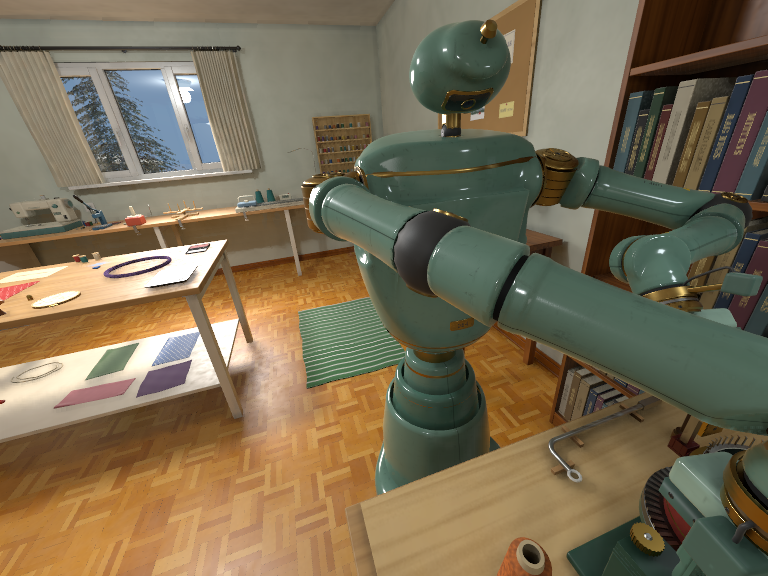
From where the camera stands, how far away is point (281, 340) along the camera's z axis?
2267mm

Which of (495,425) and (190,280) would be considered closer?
(190,280)

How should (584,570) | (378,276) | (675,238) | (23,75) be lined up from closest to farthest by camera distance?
(584,570), (675,238), (378,276), (23,75)

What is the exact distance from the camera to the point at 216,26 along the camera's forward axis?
9.324 ft

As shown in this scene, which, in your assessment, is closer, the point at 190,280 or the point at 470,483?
the point at 470,483

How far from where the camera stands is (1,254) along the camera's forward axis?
8.891 feet

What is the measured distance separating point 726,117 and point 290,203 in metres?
3.025

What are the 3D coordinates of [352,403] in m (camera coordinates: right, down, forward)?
(-0.173, 0.633, 1.648)

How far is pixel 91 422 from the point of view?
5.483 ft

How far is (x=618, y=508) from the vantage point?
16.84 inches

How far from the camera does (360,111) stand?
3488 mm

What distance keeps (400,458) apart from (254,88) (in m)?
3.661

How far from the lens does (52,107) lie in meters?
2.650

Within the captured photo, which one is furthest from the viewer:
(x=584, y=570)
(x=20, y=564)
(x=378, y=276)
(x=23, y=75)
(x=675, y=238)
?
(x=23, y=75)

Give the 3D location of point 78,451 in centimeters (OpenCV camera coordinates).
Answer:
(-152.8, 81.8, 150.3)

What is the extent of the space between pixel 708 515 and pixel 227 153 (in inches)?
151.35

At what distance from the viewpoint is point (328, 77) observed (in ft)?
10.719

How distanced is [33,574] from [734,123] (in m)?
2.477

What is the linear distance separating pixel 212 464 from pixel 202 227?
112.63 inches

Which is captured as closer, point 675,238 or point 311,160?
point 675,238

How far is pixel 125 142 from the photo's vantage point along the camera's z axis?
9.730 ft

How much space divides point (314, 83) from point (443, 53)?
346.8 cm

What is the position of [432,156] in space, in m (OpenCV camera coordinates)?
(0.086, -0.233, 0.533)
